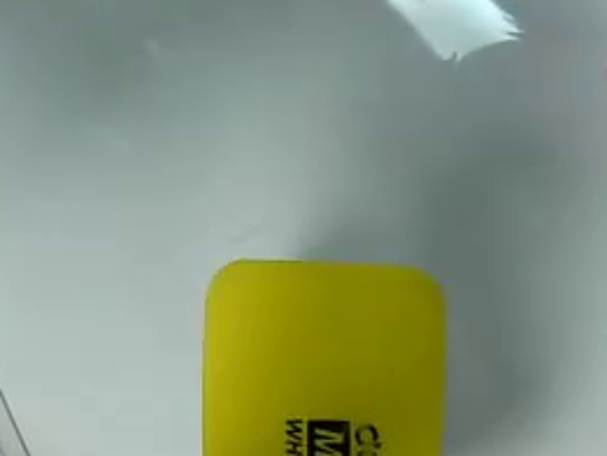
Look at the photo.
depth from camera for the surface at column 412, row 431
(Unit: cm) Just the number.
8.3
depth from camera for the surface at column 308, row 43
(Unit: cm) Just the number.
21.5
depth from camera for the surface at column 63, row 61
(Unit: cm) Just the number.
22.3
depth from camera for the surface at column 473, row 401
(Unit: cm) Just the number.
16.3
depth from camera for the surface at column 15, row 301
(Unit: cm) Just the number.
18.4
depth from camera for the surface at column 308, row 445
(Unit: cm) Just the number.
8.0
